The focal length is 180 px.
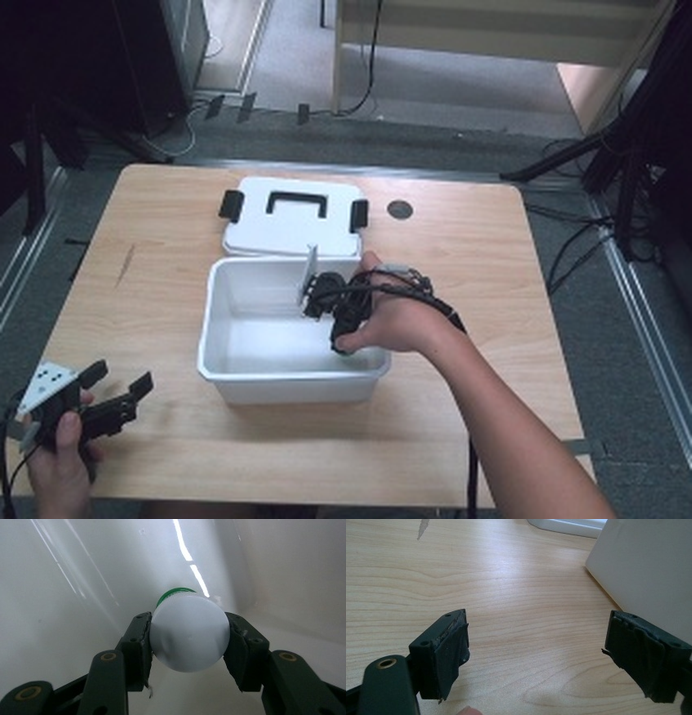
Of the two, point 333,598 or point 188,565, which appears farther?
point 333,598

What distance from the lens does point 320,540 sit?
162 mm

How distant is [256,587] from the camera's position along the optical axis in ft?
0.552

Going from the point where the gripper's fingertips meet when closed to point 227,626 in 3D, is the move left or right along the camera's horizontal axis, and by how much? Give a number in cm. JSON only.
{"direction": "right", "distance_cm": 1.8}

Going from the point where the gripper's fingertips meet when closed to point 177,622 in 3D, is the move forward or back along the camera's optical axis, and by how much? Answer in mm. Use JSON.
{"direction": "back", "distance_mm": 27}

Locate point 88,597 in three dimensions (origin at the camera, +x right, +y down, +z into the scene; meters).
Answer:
(-0.074, -0.017, 0.155)

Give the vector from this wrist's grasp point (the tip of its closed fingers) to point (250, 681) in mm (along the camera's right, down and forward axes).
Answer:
(24, 21, -38)

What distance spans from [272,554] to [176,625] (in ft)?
0.432

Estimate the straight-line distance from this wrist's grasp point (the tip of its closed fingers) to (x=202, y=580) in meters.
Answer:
0.065

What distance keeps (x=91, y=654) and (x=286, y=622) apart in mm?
199

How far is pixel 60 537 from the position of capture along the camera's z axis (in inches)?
5.52

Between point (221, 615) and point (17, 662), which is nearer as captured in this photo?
point (221, 615)

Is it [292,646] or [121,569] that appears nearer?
[121,569]

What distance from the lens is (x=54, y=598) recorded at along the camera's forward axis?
0.500 ft

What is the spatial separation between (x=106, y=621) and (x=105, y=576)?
0.132 ft

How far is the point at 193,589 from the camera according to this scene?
0.534 feet

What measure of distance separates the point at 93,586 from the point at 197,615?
10.8cm

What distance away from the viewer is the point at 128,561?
0.150 m

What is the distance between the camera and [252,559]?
0.526 feet

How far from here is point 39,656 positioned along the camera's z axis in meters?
0.165

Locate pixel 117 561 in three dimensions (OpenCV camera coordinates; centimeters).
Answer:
(-4.7, -4.7, 14.9)

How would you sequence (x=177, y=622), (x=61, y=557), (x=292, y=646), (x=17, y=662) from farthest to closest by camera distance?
1. (x=292, y=646)
2. (x=17, y=662)
3. (x=61, y=557)
4. (x=177, y=622)

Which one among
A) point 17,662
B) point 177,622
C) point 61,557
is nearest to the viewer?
point 177,622

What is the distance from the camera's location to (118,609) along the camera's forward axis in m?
0.160

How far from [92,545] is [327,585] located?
0.225 meters

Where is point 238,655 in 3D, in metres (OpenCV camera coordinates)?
(0.029, 0.017, 0.079)
